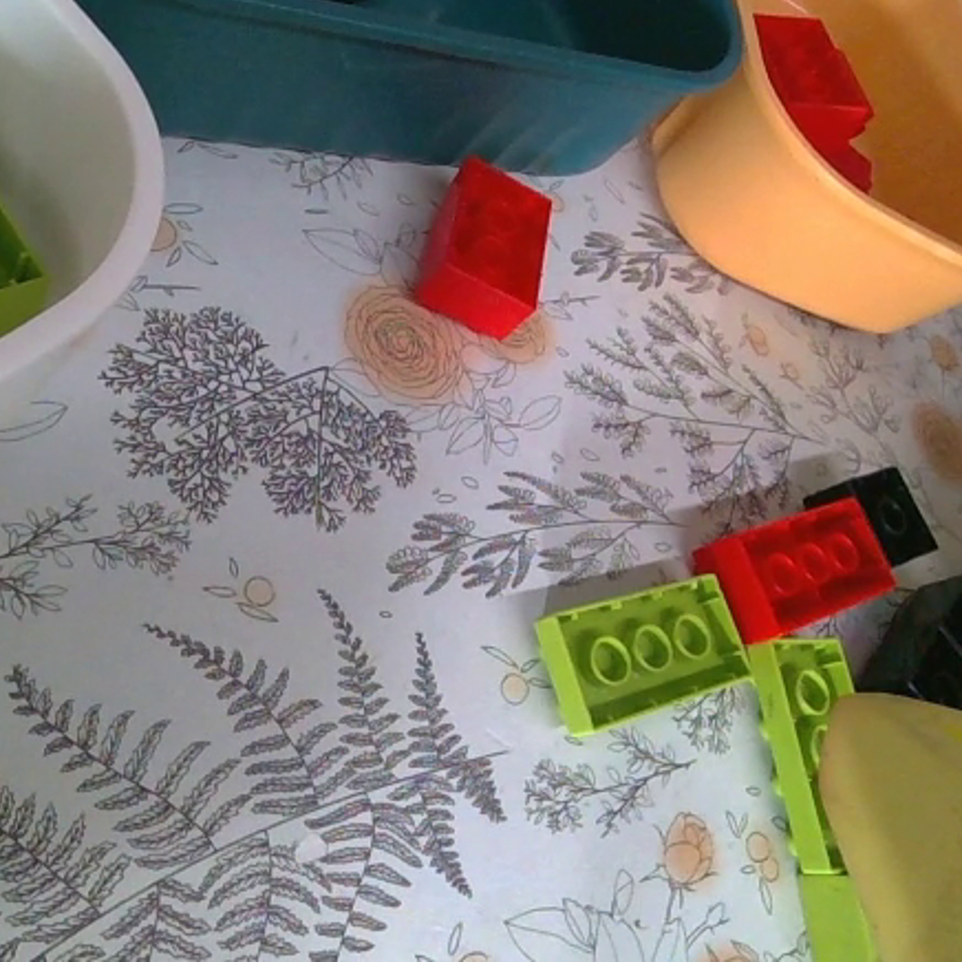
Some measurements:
**Figure out whether the green lego at (x=638, y=656) lies left or right of the hand.**
right

**How far does the arm still need to advance before the fingertips are even with the green lego at (x=638, y=656)?**
4.5 inches

